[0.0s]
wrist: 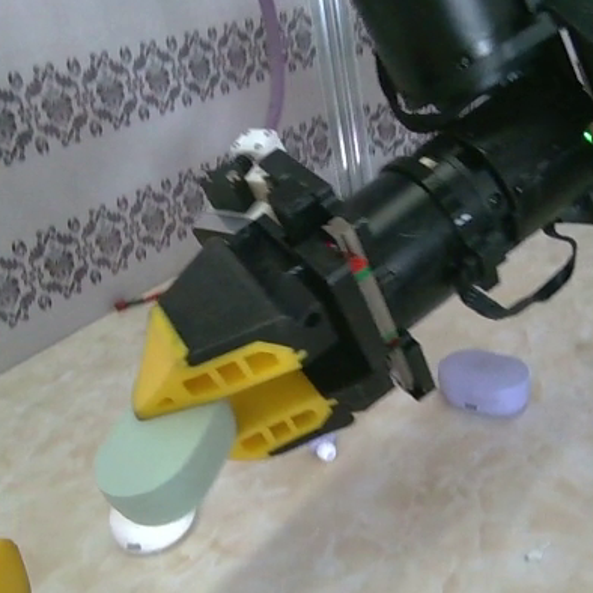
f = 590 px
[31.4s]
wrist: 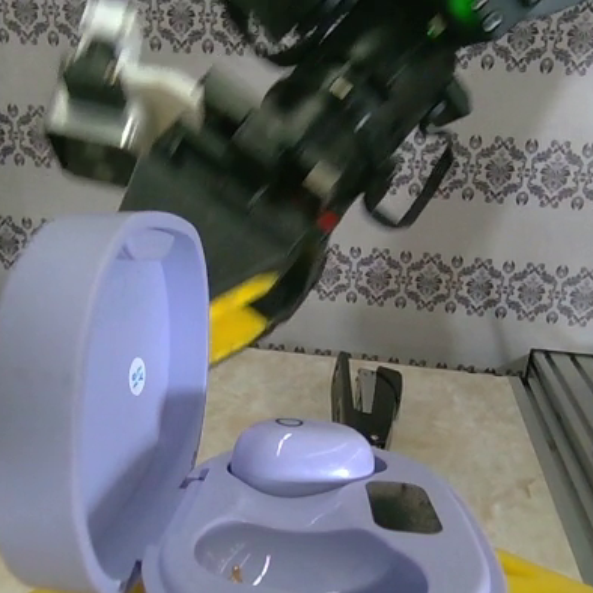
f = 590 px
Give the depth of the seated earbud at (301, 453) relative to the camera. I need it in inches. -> About 3 inches
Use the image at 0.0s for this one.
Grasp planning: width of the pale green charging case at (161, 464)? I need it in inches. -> About 2 inches
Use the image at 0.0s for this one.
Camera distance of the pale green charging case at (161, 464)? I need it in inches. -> About 8 inches
